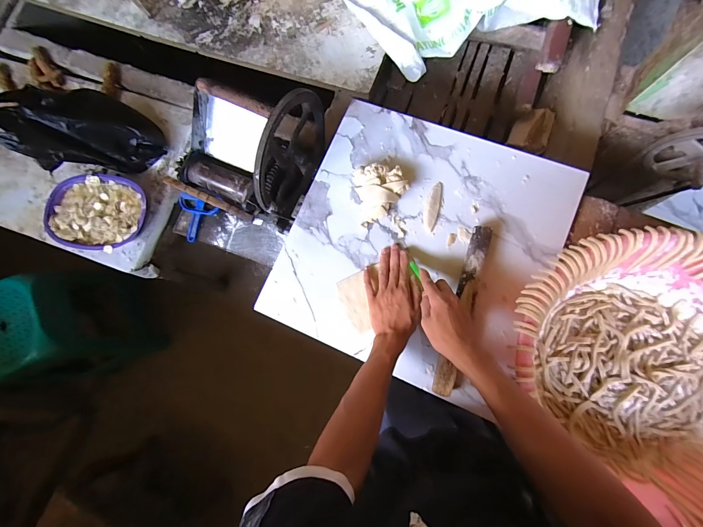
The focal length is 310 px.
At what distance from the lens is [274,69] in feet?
3.20

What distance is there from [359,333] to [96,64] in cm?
130.3

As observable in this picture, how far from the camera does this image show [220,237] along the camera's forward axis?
910 mm

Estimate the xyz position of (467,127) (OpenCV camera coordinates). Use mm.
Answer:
(390, -459, 1059)

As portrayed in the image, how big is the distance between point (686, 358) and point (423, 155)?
569 millimetres

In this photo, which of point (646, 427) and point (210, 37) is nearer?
point (646, 427)

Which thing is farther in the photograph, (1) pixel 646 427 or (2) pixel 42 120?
(2) pixel 42 120

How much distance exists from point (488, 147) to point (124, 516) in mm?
1823

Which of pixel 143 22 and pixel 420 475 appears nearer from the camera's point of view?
pixel 420 475

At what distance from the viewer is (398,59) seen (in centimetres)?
87.7

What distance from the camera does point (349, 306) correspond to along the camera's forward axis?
23.80 inches

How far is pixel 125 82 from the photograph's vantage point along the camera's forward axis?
1.07 meters

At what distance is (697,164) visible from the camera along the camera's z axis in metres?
0.73

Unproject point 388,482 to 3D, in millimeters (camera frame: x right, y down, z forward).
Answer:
(44, 255, 366)

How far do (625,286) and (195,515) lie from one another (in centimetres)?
183.1

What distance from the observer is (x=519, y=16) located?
84.4cm

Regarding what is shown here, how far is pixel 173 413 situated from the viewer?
1.46m

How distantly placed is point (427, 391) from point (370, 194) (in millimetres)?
376

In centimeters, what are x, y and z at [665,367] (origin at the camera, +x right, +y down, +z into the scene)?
(52.3, 17.4, 52.4)

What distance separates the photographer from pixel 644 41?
49.81 inches

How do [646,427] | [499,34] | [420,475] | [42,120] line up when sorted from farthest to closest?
1. [499,34]
2. [42,120]
3. [646,427]
4. [420,475]

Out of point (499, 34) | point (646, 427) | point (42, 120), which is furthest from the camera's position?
point (499, 34)

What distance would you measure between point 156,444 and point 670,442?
5.607ft
